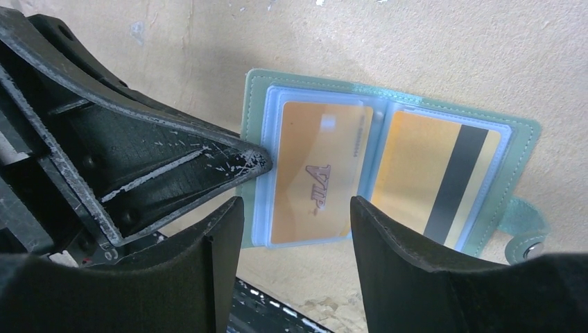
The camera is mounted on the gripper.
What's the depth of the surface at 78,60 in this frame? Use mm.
Close to 133 millimetres.
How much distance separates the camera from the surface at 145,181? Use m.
Roughly 0.142 metres.
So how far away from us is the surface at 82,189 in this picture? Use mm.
Somewhere near 125 millimetres.
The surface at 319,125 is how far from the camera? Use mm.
I'd estimate 162 millimetres.
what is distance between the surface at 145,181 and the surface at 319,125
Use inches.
approx 3.6 inches
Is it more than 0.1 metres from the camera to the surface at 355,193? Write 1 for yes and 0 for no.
1
